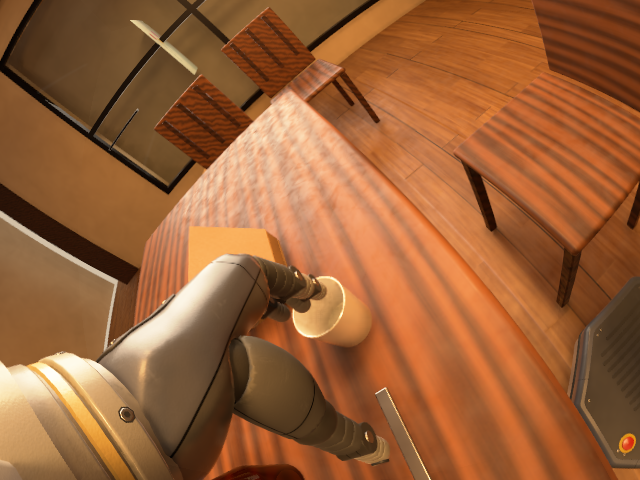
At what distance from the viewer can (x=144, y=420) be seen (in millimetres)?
54

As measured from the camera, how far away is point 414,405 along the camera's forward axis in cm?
29.5

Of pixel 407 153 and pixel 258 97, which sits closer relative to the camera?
pixel 407 153

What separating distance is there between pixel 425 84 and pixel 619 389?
77.51 inches

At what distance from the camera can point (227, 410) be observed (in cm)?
7.6

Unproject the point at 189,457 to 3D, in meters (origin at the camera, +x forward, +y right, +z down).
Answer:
(0.058, -0.032, 0.053)

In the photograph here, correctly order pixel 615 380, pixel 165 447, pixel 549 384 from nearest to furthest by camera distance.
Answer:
pixel 165 447, pixel 549 384, pixel 615 380

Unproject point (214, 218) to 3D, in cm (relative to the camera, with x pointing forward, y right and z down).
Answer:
(83.3, -29.7, -6.1)

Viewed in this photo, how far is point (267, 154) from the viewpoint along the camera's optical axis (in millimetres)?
821

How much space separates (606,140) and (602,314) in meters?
0.443

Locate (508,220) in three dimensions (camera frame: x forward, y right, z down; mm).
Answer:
(1072, 752, -78)

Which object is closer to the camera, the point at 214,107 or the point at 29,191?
the point at 214,107

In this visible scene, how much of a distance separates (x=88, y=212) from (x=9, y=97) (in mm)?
1672

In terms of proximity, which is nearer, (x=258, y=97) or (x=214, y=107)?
(x=214, y=107)

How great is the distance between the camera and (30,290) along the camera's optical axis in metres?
2.745

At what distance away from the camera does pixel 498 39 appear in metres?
1.574

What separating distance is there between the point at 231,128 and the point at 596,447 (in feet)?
6.525

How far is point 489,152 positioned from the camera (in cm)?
74.3

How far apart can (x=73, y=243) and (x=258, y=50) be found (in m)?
3.221

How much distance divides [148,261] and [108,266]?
10.390 ft

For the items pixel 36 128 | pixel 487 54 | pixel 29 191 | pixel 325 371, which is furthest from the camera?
pixel 29 191

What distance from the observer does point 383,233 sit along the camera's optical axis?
44.3 centimetres

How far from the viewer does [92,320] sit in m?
3.419
